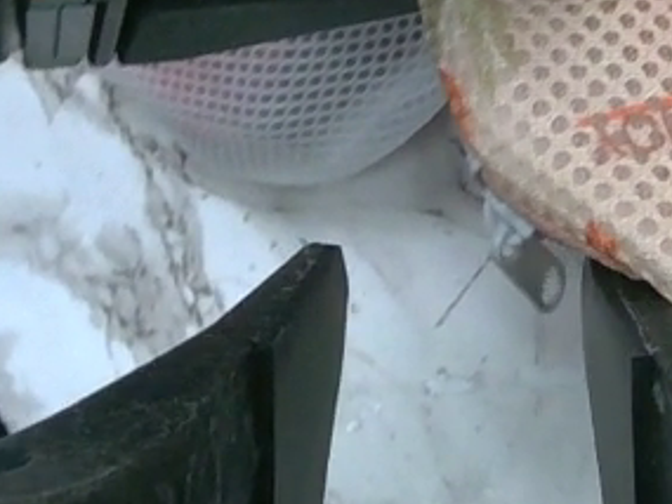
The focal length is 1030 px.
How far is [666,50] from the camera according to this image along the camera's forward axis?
0.412 ft

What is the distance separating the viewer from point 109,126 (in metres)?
0.37

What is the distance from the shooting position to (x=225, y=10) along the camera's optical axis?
5.22 inches

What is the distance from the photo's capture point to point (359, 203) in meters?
0.31

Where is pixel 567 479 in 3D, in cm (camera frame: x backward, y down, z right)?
(-25.6, 5.6, 5.8)

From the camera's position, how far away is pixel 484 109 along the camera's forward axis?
127 millimetres

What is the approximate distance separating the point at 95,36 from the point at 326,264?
4.1cm

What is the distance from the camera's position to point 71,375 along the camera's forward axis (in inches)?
13.52

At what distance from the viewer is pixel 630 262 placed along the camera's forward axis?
11.9cm

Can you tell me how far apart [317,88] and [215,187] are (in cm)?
8.4

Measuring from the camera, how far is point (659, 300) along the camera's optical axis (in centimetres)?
11.6

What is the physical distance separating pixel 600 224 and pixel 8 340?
0.28 metres

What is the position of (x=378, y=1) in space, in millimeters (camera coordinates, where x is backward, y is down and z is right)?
(-141, -35, 6)

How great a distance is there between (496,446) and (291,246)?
0.295 feet

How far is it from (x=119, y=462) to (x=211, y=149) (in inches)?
8.83

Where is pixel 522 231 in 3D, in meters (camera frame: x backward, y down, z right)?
(-0.280, -0.006, 0.052)

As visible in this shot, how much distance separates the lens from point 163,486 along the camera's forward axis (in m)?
0.07
